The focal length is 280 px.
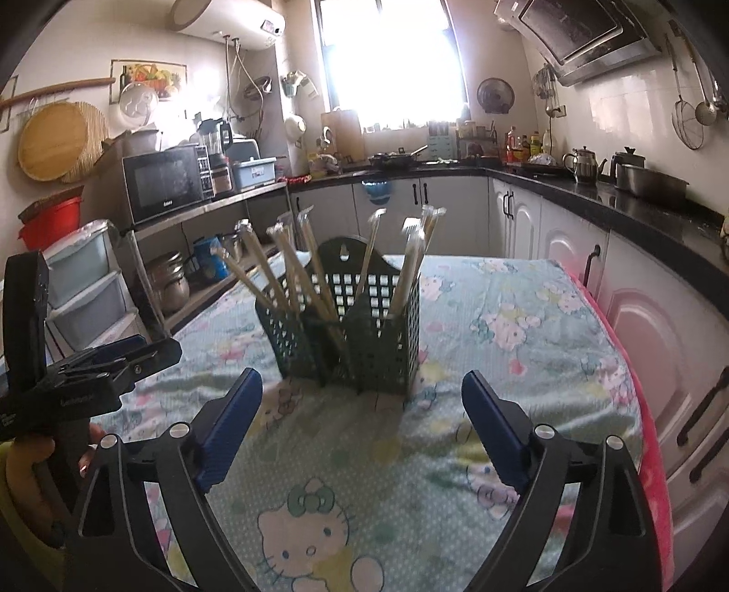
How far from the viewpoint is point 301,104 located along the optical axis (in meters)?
1.848

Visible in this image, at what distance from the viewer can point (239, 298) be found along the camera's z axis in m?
0.598

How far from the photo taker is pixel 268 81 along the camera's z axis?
4.949 ft

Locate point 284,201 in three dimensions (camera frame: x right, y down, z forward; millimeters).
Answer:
(-511, -649, 1732)

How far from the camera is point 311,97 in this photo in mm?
1819

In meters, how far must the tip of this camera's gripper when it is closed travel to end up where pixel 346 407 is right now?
0.186

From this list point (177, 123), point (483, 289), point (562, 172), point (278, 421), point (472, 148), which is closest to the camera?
point (278, 421)

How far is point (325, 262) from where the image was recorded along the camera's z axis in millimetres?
334

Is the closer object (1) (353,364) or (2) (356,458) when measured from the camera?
(2) (356,458)

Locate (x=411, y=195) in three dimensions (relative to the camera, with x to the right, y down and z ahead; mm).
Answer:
(291, -617, 1563)

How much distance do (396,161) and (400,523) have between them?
1.718 metres

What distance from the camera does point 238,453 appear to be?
0.244m

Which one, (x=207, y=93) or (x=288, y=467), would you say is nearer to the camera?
(x=288, y=467)

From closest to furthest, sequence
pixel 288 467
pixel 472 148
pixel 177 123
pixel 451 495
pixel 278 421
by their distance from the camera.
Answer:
pixel 451 495 < pixel 288 467 < pixel 278 421 < pixel 177 123 < pixel 472 148

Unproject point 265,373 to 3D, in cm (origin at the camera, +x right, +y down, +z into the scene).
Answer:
(-13.3, 10.1, 36.1)

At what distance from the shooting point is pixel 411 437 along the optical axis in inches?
9.69

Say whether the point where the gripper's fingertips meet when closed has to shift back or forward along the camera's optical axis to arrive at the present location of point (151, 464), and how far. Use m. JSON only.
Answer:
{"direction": "back", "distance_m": 0.078}

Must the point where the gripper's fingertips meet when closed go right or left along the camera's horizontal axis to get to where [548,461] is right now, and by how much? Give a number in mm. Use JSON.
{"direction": "right", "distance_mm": 48}

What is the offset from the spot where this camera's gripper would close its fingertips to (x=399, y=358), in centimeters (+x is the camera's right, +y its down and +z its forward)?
(3.7, 2.3, 14.6)

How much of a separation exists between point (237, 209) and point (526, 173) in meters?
1.765

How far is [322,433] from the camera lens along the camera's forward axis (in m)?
0.264

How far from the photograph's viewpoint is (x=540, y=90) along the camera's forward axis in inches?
48.80

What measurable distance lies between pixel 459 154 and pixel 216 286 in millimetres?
1821

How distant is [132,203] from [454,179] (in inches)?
62.32

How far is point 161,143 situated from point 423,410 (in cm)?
122.7

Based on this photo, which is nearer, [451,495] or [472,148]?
[451,495]

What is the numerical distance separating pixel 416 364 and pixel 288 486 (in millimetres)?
205
